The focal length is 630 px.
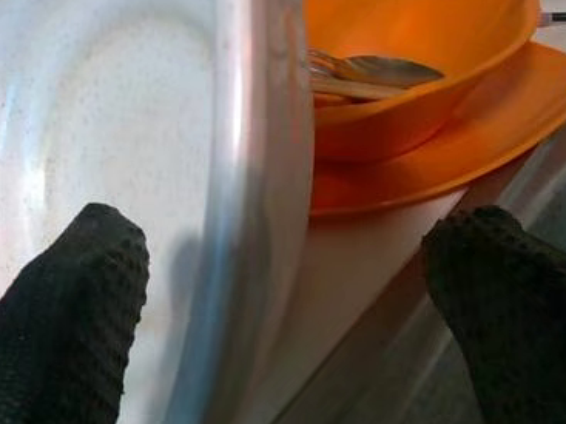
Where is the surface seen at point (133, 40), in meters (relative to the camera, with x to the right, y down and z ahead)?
(-0.037, -0.042, 0.150)

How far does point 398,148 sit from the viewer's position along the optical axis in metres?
0.325

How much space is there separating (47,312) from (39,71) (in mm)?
119

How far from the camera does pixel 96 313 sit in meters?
0.073

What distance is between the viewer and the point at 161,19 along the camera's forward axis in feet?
0.467

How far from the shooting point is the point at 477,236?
3.62 inches

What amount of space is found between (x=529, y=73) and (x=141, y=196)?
0.259 meters

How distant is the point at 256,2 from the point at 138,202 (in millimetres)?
95

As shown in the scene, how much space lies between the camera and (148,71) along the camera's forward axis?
0.149 meters

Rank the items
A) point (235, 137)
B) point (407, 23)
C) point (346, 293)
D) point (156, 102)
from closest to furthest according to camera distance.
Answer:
point (235, 137), point (156, 102), point (346, 293), point (407, 23)

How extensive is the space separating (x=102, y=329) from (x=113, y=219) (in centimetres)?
2.5

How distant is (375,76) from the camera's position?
36.1 centimetres

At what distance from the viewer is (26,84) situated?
16.9 centimetres

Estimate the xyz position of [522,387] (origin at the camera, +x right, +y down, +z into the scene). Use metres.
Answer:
(0.029, 0.022, 0.079)

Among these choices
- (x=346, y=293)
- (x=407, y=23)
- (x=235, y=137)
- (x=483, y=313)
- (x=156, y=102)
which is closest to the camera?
(x=235, y=137)

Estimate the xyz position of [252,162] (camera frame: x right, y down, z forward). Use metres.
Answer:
(-0.004, -0.005, 0.068)

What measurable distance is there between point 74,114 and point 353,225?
0.571ft

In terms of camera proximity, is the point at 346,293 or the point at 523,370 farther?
the point at 346,293

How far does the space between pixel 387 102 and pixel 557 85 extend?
0.104 metres

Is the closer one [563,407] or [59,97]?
[563,407]

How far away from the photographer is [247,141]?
6.7 centimetres

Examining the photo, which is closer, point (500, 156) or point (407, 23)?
point (500, 156)

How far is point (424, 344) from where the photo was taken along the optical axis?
242 mm
